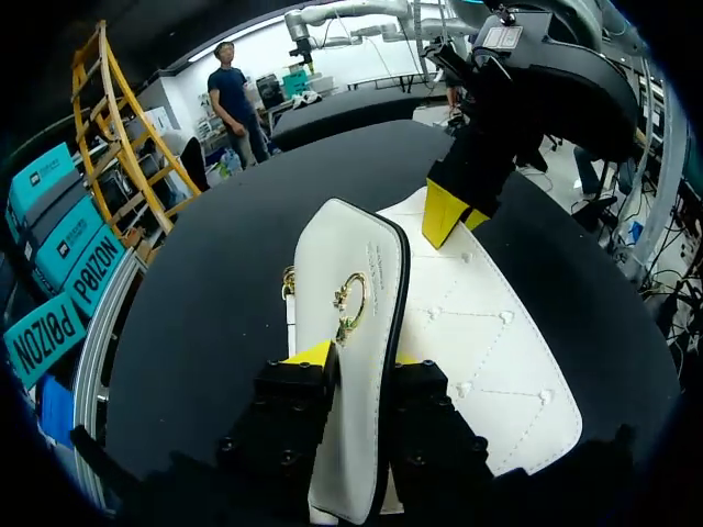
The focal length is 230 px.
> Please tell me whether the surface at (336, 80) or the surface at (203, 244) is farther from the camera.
The surface at (336, 80)
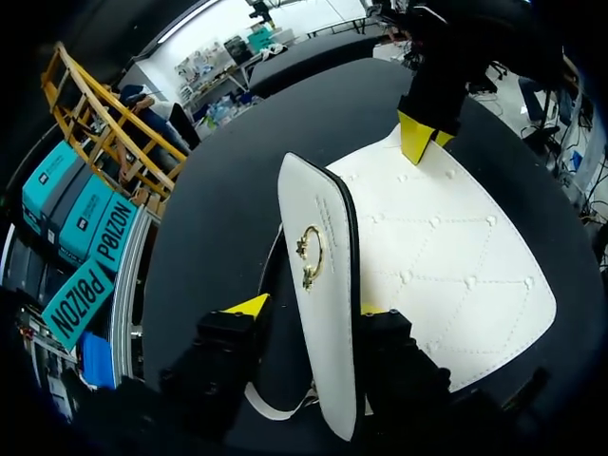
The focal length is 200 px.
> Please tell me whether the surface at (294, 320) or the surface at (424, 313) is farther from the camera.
The surface at (294, 320)
